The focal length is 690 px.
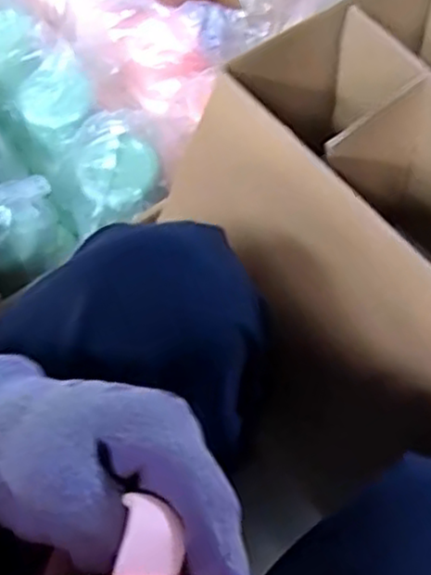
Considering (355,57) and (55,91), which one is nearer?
(355,57)

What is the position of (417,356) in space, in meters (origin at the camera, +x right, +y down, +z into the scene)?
(0.128, 0.044, 0.431)

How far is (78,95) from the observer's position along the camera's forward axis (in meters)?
0.671

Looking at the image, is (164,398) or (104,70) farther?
(104,70)

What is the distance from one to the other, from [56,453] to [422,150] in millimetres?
397

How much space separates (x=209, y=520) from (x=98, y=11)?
576mm

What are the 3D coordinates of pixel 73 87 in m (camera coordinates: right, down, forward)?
(-0.135, -0.192, 0.665)

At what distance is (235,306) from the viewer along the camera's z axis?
0.370m

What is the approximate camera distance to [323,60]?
1.851ft

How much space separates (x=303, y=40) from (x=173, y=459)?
394 millimetres

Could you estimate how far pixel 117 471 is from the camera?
265mm

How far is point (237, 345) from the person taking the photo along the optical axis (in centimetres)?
36.8

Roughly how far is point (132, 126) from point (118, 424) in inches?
17.53

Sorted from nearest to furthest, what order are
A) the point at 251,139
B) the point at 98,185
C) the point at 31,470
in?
1. the point at 31,470
2. the point at 251,139
3. the point at 98,185

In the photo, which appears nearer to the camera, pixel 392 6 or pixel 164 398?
pixel 164 398

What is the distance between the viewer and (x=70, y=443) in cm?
26.4

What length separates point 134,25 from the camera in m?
0.690

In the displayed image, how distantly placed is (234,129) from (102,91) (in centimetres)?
29.4

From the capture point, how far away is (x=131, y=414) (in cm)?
27.1

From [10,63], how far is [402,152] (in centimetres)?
39.6

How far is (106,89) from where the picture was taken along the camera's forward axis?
0.732m

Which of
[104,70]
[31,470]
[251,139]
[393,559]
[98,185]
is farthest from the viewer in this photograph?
[104,70]

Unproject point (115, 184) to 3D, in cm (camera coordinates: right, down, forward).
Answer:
(-8.9, -9.4, 62.7)
